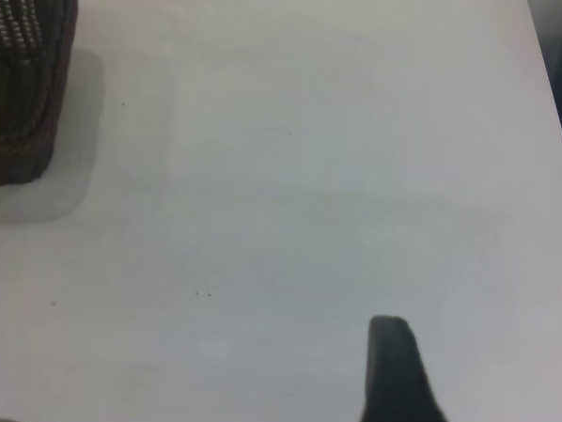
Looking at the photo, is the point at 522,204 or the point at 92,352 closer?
the point at 92,352

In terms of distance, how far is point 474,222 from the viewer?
50.9 centimetres

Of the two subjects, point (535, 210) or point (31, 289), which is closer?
point (31, 289)

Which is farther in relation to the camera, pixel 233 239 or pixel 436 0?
pixel 436 0

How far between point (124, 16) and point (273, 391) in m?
0.414

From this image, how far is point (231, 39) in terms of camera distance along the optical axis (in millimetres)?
599

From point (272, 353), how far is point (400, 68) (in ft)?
1.092

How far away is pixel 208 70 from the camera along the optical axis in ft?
1.881

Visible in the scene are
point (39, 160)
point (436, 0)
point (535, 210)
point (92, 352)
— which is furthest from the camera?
point (436, 0)

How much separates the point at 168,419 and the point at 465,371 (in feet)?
0.733

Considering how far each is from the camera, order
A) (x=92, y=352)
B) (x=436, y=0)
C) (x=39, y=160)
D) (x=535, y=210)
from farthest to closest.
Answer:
(x=436, y=0) > (x=535, y=210) > (x=39, y=160) > (x=92, y=352)

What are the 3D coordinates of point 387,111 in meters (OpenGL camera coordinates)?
(0.105, 0.098, -0.567)

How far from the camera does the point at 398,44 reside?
24.28 inches

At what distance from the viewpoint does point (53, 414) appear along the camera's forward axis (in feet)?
1.304

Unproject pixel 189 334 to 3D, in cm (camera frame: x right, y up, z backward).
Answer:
(-7.0, -9.4, -43.4)

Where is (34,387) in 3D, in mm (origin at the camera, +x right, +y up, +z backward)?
(-174, -125, -405)

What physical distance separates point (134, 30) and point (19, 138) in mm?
239

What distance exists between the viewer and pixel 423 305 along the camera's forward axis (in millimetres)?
463

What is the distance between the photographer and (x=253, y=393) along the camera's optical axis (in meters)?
0.416

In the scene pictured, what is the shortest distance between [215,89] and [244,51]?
0.061 meters

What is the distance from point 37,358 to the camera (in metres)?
0.415

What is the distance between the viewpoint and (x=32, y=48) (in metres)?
0.491

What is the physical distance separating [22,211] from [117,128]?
0.370ft
